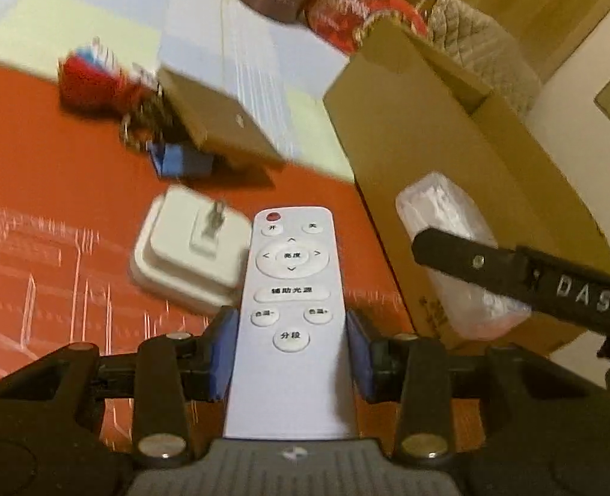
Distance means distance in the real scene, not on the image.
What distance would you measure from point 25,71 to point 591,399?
0.356 meters

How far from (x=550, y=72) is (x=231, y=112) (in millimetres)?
984

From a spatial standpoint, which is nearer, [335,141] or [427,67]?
[427,67]

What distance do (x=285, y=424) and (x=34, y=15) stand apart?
38.3 cm

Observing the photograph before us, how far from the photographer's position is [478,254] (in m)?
0.175

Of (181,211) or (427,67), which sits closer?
(181,211)

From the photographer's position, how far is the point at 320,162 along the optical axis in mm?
417

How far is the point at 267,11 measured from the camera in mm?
575

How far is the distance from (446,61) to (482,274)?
409mm

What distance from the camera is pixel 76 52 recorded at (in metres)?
0.251

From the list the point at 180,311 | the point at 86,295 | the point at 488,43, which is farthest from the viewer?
the point at 488,43

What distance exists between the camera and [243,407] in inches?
4.54

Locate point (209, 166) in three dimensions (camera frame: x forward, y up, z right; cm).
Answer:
(30.7, 5.7, -6.7)

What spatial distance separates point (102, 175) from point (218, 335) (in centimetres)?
18.4

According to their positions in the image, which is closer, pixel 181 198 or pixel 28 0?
pixel 181 198

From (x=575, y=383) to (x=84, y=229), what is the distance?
23.4 centimetres

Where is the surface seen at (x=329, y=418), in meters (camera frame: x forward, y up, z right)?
(0.111, -0.045, 0.007)

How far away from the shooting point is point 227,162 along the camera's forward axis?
1.095 feet

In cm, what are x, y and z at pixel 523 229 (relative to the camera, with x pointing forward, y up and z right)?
(27.2, 1.0, 14.4)

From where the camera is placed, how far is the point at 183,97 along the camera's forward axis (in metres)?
0.281

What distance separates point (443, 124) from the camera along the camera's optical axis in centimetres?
34.2

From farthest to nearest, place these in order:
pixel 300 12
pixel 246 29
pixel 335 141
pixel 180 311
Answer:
pixel 300 12
pixel 246 29
pixel 335 141
pixel 180 311

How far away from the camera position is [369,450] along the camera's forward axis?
0.064m
